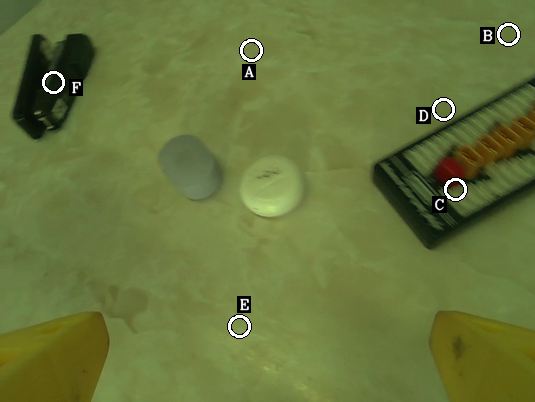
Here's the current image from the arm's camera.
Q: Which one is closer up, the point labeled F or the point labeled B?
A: the point labeled B
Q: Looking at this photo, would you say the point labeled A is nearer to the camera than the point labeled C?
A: no
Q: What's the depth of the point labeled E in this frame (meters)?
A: 0.215 meters
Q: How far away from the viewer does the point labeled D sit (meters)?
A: 0.259 meters
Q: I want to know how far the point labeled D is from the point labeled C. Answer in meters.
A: 0.085 meters
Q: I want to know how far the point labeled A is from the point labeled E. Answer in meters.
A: 0.282 meters
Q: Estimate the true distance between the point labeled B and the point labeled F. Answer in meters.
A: 0.457 meters
